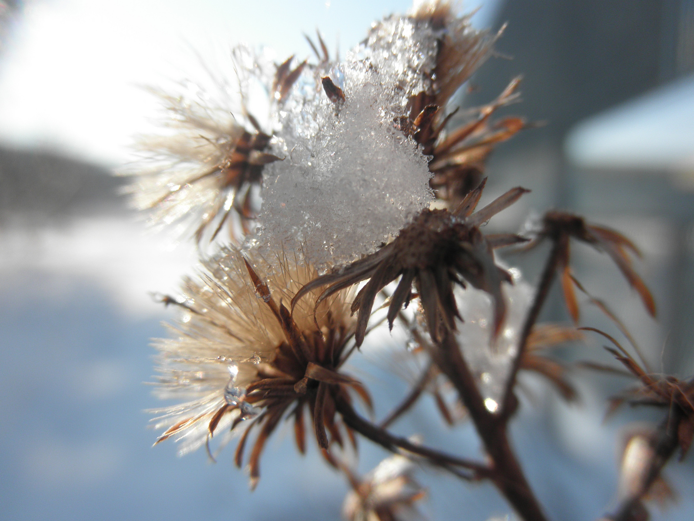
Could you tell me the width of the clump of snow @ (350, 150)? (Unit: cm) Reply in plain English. The clump of snow @ (350, 150) is approximately 1.1 cm in width.
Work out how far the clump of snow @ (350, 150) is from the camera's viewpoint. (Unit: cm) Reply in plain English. The clump of snow @ (350, 150) is at a depth of 2.7 cm.
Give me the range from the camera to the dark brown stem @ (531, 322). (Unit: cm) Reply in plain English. The distance between the lens and the dark brown stem @ (531, 322) is 4.0 cm.
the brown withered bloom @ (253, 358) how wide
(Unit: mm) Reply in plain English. A gripper closing on the brown withered bloom @ (253, 358) needs an opening of about 15 mm.
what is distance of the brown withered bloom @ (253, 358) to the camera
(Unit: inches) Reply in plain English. The estimated depth of the brown withered bloom @ (253, 358) from the camera is 1.1 in.
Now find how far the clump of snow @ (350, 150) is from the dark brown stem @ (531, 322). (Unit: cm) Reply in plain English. Measured point to point, the dark brown stem @ (531, 322) and the clump of snow @ (350, 150) are 2.5 cm apart.
